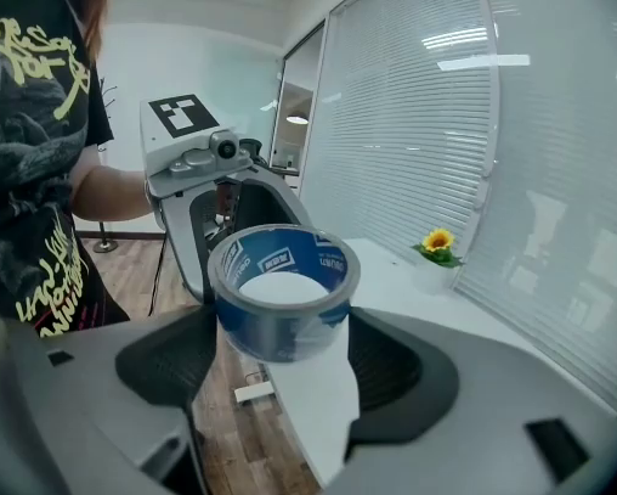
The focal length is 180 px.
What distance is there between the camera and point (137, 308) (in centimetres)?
95.0

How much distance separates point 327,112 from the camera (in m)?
0.98

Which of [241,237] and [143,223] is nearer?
[241,237]

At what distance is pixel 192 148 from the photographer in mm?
127

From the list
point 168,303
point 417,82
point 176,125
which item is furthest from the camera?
point 168,303

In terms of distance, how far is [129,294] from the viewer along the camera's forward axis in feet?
3.27

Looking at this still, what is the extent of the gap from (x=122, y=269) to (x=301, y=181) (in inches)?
69.17

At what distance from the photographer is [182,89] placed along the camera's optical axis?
1117mm

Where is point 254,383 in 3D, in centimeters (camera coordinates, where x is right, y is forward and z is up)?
(-26.6, 86.3, -74.2)

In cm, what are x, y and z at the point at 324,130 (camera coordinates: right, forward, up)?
(12.1, 102.8, 73.8)

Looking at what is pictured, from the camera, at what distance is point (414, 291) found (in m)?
0.50

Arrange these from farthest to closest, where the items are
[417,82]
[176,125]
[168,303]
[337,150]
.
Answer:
[168,303] > [337,150] > [417,82] > [176,125]

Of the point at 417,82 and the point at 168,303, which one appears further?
the point at 168,303

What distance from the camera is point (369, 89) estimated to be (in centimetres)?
70.3

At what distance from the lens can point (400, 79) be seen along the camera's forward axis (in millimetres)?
565

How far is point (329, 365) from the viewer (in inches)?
10.46

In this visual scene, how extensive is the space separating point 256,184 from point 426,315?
1.561 ft

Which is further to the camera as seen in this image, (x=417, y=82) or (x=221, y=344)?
(x=221, y=344)

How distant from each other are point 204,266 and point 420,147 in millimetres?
788

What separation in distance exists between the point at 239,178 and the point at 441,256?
0.51 m

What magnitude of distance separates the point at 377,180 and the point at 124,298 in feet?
5.90

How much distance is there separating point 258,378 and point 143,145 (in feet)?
3.75

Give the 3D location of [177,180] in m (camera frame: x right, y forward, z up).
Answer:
(-0.110, 0.124, 0.054)
